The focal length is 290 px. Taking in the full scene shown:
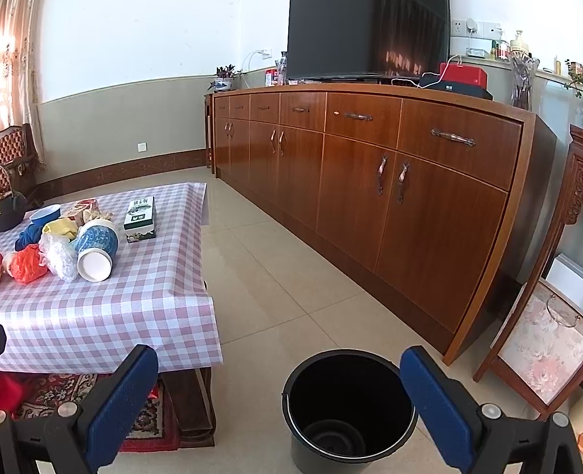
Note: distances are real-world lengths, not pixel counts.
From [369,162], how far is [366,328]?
0.571 m

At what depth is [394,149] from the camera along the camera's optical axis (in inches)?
33.53

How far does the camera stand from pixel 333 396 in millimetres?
582

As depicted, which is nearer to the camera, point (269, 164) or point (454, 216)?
point (454, 216)

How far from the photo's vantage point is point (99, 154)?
7.636 ft

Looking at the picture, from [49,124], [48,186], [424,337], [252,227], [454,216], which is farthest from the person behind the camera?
[48,186]

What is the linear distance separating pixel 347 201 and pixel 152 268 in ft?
2.794

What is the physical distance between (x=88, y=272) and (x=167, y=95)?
2.708 meters

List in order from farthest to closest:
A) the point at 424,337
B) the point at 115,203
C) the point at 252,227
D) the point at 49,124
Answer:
the point at 49,124, the point at 252,227, the point at 424,337, the point at 115,203

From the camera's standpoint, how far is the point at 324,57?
1.385 m

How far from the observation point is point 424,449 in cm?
52.3

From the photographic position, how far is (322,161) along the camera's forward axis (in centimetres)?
119.2

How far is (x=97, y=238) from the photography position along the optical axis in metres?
0.352

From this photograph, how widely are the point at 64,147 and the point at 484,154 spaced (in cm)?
313.3

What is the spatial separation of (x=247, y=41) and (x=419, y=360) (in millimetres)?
3069

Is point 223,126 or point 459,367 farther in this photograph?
point 223,126

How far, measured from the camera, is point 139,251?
16.92 inches

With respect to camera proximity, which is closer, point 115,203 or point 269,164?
point 115,203

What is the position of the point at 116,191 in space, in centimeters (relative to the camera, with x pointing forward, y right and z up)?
(224.6, -155.2, 44.2)

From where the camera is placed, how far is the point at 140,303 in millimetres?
321

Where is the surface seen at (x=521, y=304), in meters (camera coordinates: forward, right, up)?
(0.571, 0.611, -0.158)

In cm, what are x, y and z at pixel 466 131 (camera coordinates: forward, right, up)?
(62.4, 45.4, 28.3)

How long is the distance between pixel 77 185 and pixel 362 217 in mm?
2737
